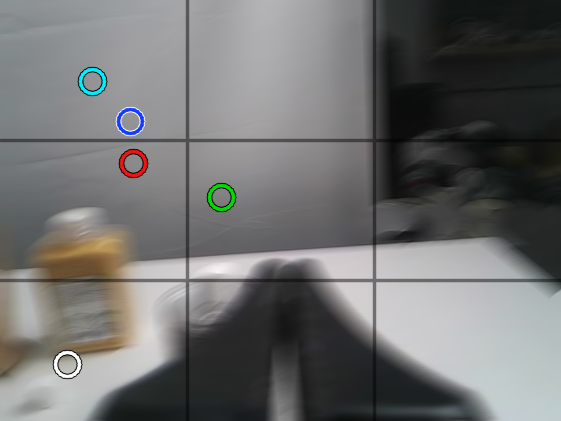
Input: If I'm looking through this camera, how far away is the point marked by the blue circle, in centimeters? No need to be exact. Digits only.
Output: 87
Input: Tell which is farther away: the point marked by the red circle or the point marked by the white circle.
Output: point marked by the red circle
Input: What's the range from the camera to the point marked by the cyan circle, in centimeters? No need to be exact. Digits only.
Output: 84
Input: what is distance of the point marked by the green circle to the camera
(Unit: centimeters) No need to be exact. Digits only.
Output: 92
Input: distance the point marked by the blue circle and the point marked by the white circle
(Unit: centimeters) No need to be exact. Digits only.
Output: 52
